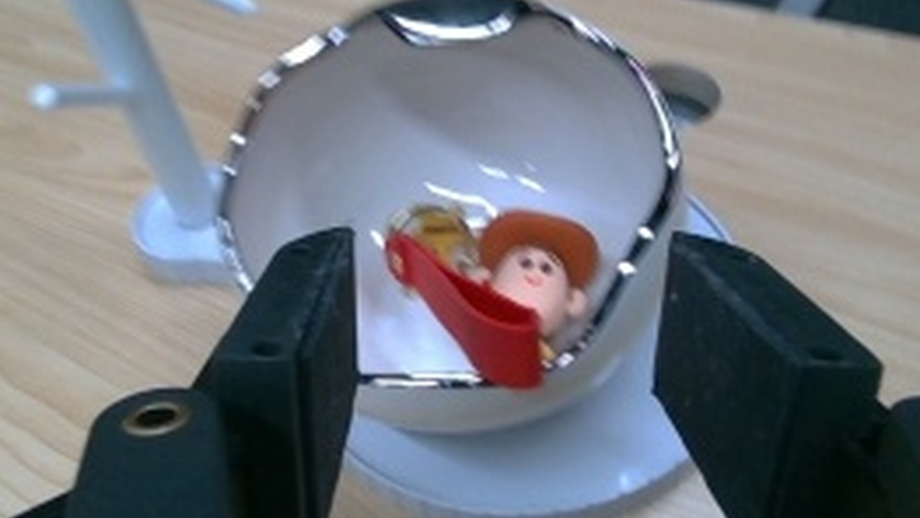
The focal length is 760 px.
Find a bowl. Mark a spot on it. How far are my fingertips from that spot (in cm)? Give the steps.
Where the fingertips would meet: at (506, 310), depth ≈ 11.2 cm
Bowl: at (460, 103), depth ≈ 27.0 cm
Ahead = object depth - fingertip depth = 27.0 - 11.2 = 15.8 cm
Right of the fingertips ≈ -0.4 cm
Down from the fingertips ≈ -6.4 cm
Straight-line distance = √(ahead² + right² + down²) = √(15.8² + (-0.4)² + (-6.4)²) = 17.1 cm
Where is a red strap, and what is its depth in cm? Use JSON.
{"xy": [491, 327], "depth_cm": 18.2}
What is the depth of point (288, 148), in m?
0.247
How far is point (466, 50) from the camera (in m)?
0.253
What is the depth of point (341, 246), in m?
0.100
